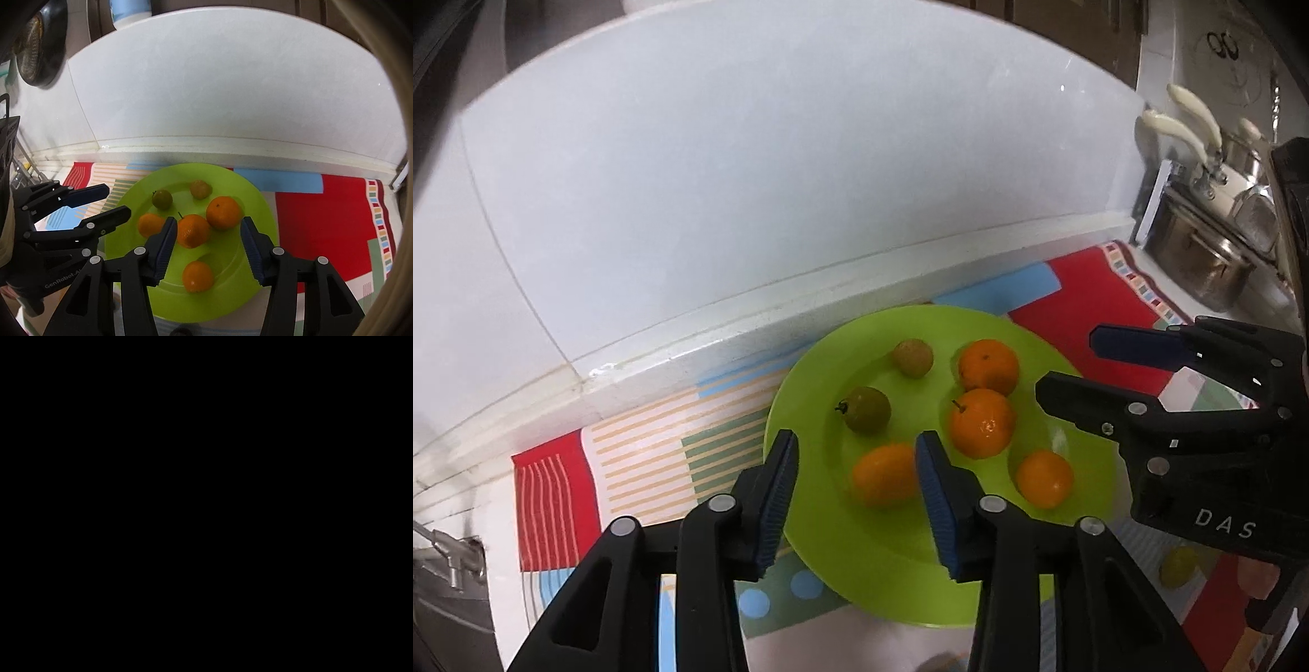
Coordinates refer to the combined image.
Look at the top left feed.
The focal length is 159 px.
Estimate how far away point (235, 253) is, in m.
0.17
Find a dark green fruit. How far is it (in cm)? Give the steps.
Pixel: (162, 199)
Edges: (162, 189), (162, 210)
Size in the image = 210 - 189 = 21 px
Actual size ~ 2.8 cm
Depth = focal length * actual size / size in the image = 159 * 2.8 / 21 = 21.2 cm
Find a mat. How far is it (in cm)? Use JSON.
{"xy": [322, 220], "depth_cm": 18.4}
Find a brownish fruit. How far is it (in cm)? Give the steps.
Pixel: (199, 189)
Edges: (196, 180), (205, 198)
Size in the image = sqrt((205 - 196)**2 + (198 - 180)**2) = 20 px
Actual size ~ 2.7 cm
Depth = focal length * actual size / size in the image = 159 * 2.7 / 20 = 21.5 cm
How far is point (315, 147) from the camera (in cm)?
21.0
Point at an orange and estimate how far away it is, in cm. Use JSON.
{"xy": [150, 225], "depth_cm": 17.1}
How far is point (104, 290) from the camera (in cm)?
4.6
